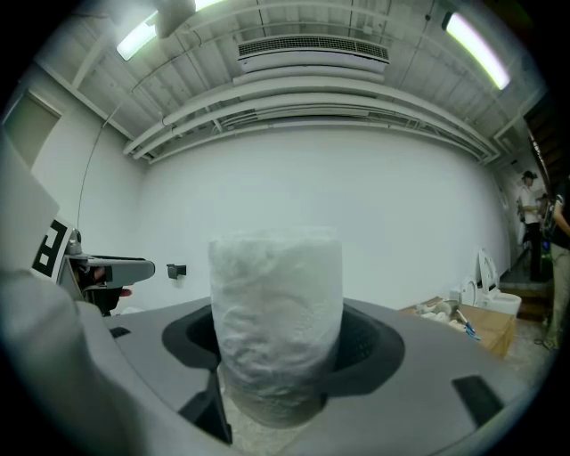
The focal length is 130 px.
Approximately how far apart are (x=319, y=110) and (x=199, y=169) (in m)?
1.435

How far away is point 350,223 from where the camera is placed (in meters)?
0.989

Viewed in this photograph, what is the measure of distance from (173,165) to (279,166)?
1.457m

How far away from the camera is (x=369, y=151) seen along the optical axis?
1.101 metres

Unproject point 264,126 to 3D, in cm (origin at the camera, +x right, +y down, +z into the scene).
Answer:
(-21.9, -106.0, 118.9)

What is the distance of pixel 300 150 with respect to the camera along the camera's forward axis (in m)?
1.177

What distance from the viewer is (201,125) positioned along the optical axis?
1.406 m

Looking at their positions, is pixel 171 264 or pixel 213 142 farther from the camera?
pixel 213 142

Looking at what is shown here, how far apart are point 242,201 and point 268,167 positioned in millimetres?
393

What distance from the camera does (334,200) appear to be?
1.039 m

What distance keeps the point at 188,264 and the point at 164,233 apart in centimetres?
50.7

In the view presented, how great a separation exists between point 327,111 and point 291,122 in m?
0.417

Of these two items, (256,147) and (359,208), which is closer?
(359,208)

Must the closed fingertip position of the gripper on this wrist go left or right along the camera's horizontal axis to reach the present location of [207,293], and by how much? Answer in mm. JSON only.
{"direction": "left", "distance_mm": 656}

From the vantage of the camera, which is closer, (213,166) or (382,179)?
(382,179)

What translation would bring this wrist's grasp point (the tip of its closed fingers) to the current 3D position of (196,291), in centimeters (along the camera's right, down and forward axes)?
(-78.7, 51.5, 90.6)

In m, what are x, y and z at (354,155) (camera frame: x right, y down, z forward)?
(0.654, -0.694, 1.108)

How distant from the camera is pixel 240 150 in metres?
1.261

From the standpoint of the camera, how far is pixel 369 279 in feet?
2.919

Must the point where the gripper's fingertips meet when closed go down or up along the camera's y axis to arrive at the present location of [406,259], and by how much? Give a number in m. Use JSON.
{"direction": "down", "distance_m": 0.206}

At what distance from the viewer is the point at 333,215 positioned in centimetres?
101.5

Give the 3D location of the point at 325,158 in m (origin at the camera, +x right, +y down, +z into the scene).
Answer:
(0.370, -0.637, 1.129)

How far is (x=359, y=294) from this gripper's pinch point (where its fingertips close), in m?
1.054

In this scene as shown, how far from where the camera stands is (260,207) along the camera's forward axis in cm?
109.8

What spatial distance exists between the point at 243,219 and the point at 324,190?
71.6cm
